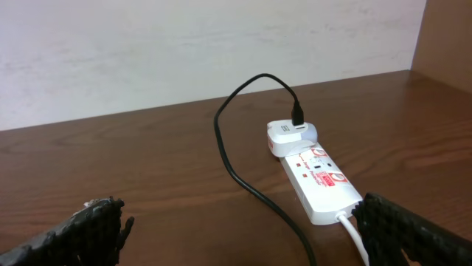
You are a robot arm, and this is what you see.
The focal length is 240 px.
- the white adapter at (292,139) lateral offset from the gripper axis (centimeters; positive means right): +8.1
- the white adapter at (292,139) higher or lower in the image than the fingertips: higher
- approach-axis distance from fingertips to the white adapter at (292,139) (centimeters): 23.2
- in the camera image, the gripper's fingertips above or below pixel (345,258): above
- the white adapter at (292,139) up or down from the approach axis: down
